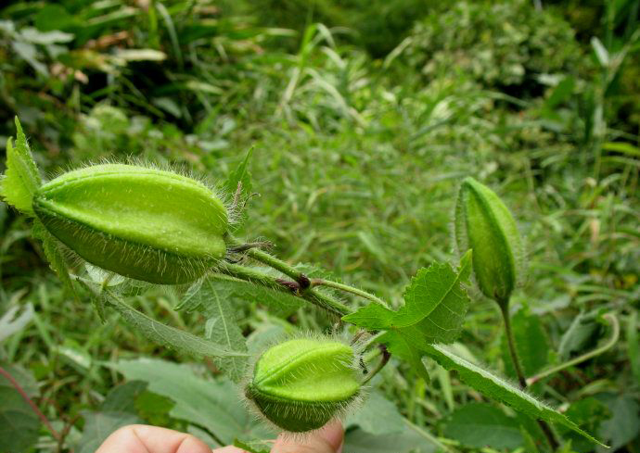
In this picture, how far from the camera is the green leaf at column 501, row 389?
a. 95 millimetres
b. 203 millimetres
b
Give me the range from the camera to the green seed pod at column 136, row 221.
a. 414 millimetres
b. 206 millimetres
b
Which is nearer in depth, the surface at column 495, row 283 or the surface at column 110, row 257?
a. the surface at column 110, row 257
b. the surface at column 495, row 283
a
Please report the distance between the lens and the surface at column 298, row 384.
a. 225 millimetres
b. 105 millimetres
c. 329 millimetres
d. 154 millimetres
a
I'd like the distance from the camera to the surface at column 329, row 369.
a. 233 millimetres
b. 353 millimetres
a
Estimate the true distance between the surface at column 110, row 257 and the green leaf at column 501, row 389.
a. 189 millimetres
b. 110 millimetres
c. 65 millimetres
b
